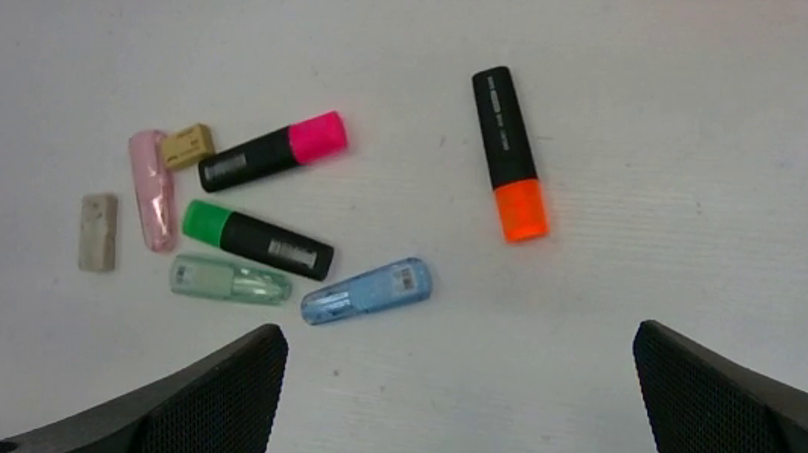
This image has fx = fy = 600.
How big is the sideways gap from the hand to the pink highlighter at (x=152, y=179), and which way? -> left: 0.213 metres
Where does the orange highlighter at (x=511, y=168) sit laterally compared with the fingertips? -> right: 0.028 metres
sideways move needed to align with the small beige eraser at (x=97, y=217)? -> left: 0.257 metres
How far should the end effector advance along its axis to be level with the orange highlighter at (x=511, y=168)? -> ~0.176 metres
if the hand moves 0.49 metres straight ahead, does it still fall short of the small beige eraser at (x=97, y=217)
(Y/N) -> N
